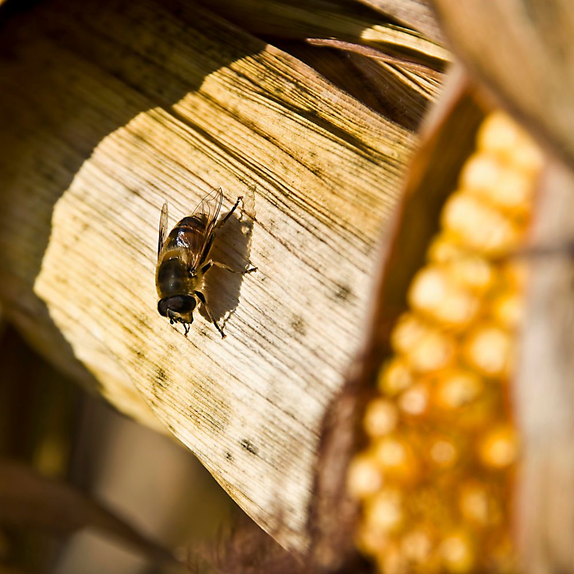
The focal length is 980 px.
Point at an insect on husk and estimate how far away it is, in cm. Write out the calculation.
Location: (189, 261)
Edge pixels: (171, 324), (208, 193)
Size in pixels = sqrt((208 - 171)^2 + (324 - 193)^2) = 136 px
Actual size ≈ 1.5 cm
Distance from the camera = focal length * actual size / size in pixels = 980 * 1.5 / 136 = 10.8 cm
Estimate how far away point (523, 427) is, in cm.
6.9
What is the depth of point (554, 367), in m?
0.07
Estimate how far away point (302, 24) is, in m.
0.11
